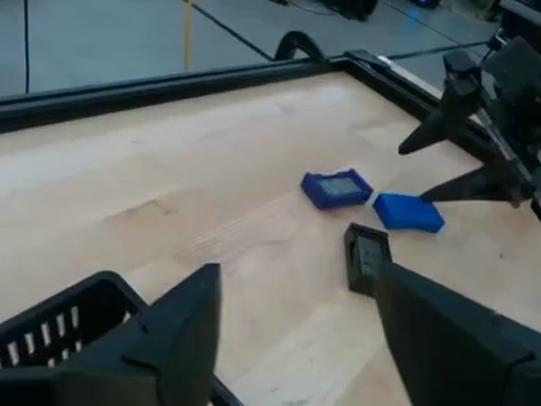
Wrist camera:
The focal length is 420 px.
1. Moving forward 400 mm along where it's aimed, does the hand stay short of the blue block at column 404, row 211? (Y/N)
N
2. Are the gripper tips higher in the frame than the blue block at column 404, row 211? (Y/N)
N
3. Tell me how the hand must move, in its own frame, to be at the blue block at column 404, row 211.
Right by 124 mm; down by 83 mm; forward by 264 mm
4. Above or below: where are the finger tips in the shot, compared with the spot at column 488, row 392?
Above
